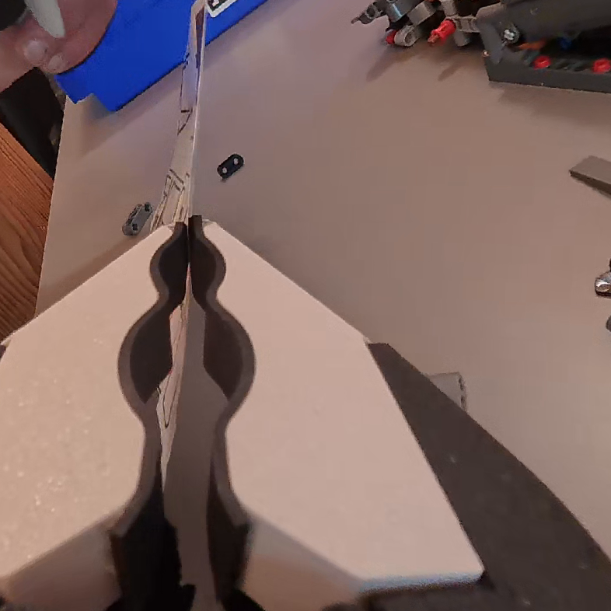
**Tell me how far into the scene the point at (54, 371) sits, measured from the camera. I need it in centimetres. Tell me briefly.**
It's 8.4 cm away.

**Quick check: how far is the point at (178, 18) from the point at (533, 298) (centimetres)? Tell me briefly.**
39.5 cm

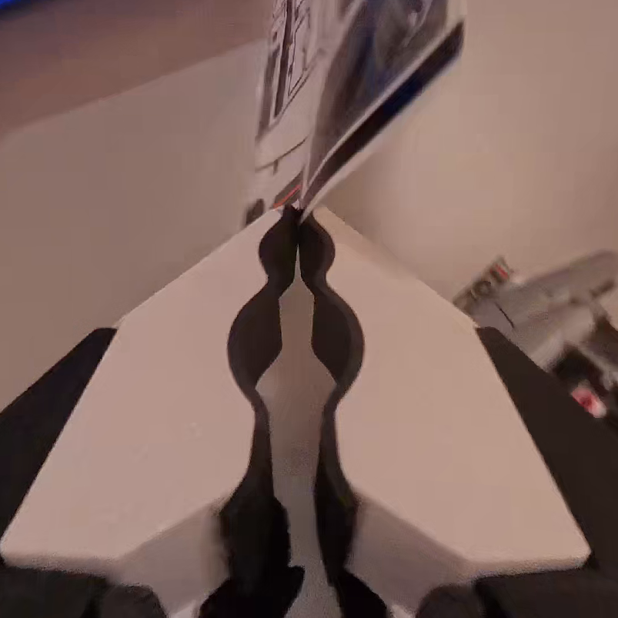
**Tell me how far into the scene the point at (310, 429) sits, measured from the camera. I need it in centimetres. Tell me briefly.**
It's 21.1 cm away.

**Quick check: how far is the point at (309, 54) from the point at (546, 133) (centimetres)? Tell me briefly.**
10.8 cm

